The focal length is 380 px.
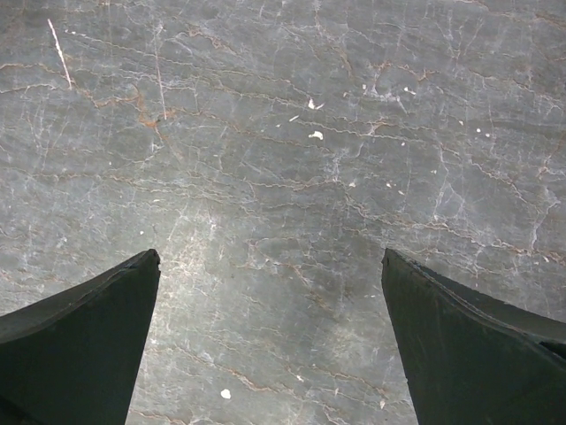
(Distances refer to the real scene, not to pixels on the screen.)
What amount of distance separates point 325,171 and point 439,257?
0.337 feet

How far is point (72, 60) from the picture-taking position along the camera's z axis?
31.7 centimetres

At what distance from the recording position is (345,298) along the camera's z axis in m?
0.277

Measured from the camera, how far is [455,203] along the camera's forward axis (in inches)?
10.98

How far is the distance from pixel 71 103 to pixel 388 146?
0.853 ft

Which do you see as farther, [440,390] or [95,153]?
[95,153]

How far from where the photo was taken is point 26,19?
12.79 inches

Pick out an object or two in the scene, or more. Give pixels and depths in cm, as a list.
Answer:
- table [271, 132]: 29.6 cm

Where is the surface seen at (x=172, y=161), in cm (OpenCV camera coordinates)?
(-8.8, -4.0, 29.9)

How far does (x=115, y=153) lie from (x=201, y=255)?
109 mm

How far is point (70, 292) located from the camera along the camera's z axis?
98 mm

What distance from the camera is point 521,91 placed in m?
0.285

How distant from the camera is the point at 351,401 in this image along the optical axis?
268mm

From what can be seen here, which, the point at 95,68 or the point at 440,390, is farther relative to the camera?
the point at 95,68

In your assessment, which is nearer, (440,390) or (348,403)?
(440,390)

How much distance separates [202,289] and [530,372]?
24.5cm

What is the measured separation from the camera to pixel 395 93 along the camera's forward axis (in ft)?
0.957

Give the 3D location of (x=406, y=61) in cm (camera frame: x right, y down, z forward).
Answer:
(9.4, -11.5, 29.4)
